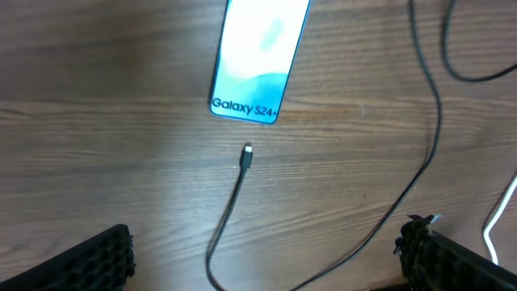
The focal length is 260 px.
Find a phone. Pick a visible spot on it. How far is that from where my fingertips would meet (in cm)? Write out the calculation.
Where the fingertips would meet: at (256, 238), depth ≈ 9.5 cm
Phone: at (264, 23), depth ≈ 24.6 cm
Ahead = object depth − fingertip depth = 24.6 − 9.5 = 15.1 cm
Right of the fingertips ≈ 0.6 cm
Down from the fingertips ≈ -14.9 cm
Straight-line distance = √(ahead² + right² + down²) = √(15.1² + 0.6² + (-14.9)²) = 21.2 cm
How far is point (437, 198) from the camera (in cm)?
42.0
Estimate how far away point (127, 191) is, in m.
0.293
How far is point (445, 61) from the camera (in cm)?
31.8
